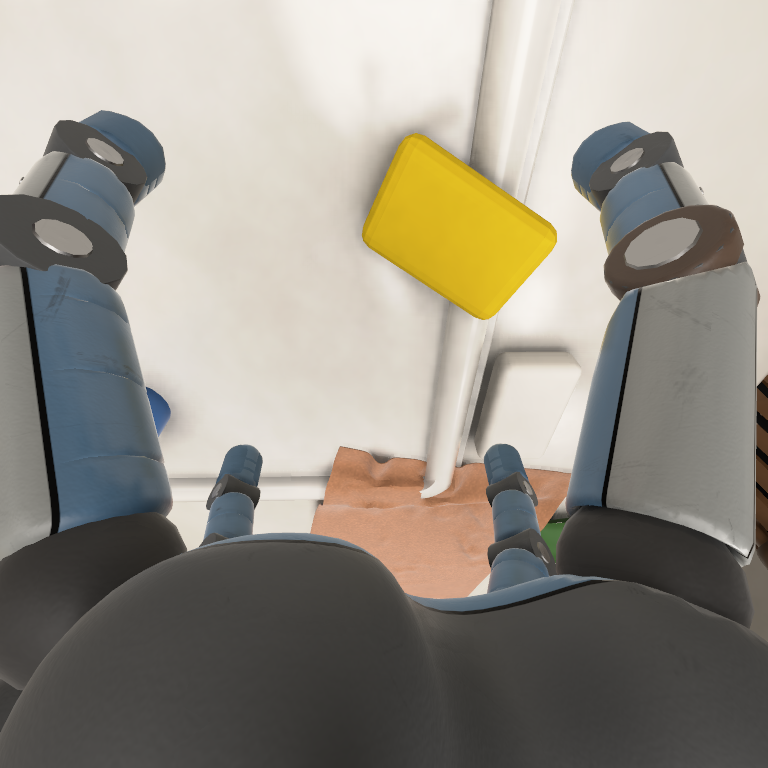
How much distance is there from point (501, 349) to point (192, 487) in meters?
0.41

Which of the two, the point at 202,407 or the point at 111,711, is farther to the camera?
the point at 202,407

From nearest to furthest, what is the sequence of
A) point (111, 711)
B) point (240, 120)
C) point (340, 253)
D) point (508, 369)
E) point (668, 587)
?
1. point (111, 711)
2. point (668, 587)
3. point (240, 120)
4. point (340, 253)
5. point (508, 369)

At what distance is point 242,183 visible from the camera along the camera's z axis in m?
0.26

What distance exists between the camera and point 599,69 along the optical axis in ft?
0.75

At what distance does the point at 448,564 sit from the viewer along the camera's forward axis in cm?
67.2

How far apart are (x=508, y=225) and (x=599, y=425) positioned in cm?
20.1

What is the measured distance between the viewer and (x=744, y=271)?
0.07 metres

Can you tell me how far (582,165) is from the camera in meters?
0.11

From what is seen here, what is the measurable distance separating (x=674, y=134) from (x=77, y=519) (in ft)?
1.22

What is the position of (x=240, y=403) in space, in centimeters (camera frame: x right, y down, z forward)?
(-15.4, 2.1, 38.8)

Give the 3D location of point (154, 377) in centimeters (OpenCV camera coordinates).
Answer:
(-23.1, -0.7, 36.3)

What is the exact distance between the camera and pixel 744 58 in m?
0.23

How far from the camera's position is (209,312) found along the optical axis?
12.53 inches

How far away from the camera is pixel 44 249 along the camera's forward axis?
2.53 inches

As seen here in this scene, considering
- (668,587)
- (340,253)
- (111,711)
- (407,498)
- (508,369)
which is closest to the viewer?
(111,711)

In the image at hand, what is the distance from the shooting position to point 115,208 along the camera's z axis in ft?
0.28

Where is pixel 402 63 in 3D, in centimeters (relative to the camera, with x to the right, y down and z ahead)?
(1.1, -19.2, 21.6)

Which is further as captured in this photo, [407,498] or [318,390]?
[407,498]

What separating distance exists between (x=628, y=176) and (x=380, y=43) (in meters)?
0.20

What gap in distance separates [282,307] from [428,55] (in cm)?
20.1

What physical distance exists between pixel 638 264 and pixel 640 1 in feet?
0.85

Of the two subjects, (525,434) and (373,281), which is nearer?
(373,281)
